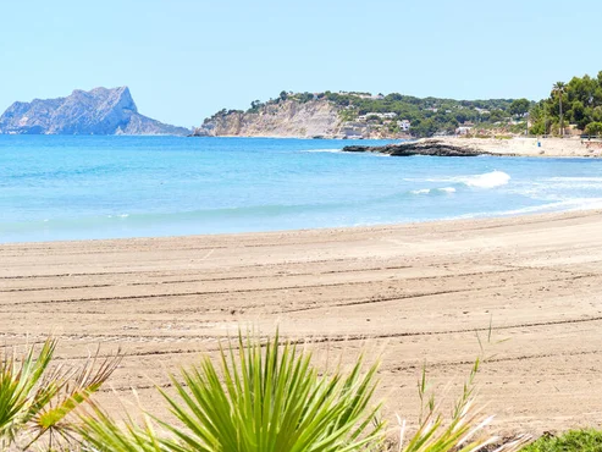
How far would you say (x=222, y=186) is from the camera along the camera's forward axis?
39439mm

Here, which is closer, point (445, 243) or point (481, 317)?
point (481, 317)

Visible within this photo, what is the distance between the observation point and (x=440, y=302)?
10.3 metres

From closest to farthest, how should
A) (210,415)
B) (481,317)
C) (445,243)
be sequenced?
(210,415) → (481,317) → (445,243)

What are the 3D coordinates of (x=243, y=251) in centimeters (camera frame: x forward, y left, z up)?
(1536, 119, -52)

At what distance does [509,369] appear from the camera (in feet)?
24.2

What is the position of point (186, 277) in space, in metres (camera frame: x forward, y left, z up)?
(12.43, 1.93, -0.87)

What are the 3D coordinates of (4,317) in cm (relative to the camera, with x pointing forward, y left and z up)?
(989, 394, -121)

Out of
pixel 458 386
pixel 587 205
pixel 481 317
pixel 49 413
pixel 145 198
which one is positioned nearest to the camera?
pixel 49 413

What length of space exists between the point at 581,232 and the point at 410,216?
7.15 m

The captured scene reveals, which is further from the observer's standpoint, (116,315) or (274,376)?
(116,315)

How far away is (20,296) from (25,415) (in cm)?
915

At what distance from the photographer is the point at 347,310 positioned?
9.95 meters

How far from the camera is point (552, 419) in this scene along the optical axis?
6080 mm

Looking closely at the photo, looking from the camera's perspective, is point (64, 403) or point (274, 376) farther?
point (64, 403)

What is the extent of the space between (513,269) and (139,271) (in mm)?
6539

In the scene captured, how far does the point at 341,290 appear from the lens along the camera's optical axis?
11250mm

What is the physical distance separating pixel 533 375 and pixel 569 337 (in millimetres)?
1520

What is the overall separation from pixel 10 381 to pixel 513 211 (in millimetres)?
23131

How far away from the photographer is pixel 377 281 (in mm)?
11818

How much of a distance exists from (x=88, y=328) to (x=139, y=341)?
3.34 ft

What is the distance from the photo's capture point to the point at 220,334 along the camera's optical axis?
346 inches

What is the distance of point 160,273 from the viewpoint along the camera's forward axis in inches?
507
